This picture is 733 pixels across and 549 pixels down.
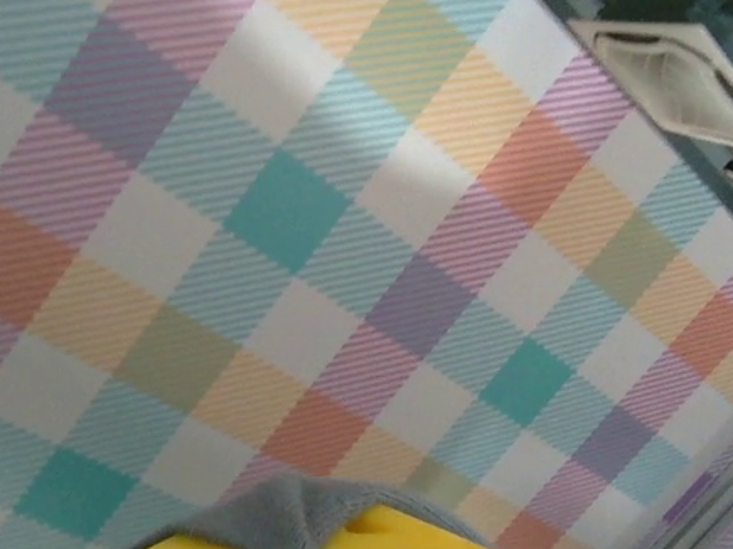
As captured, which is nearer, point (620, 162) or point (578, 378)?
point (620, 162)

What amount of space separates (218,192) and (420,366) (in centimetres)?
28.6

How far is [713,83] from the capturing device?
3134mm

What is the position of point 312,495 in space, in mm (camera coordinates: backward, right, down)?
(-86, -7, 29)

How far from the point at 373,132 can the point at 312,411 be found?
0.29m

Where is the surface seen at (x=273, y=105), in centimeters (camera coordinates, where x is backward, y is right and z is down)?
(-55.9, -7.9, -14.4)

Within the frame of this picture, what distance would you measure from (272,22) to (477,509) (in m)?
0.60

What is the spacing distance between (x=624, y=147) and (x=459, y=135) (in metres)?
0.19

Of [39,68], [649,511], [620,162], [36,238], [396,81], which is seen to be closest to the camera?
[39,68]

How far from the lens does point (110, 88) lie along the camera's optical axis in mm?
510

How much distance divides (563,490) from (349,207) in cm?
48.4

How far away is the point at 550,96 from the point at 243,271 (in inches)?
13.11

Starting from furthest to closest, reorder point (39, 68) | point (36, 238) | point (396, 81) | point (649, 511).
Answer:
point (649, 511), point (396, 81), point (36, 238), point (39, 68)

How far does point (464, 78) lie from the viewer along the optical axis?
1.993 ft

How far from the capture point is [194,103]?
537 mm

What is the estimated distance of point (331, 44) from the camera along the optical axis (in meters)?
0.56

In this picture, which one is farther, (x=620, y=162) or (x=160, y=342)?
(x=620, y=162)

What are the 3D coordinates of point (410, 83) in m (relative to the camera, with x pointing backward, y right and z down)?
(-0.593, 0.038, -0.170)

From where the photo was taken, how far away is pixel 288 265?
61.6 centimetres

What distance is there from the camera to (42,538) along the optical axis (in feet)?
2.07

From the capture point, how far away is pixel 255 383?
0.65 metres

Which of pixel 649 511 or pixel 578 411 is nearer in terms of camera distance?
pixel 578 411

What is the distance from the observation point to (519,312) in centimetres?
72.5
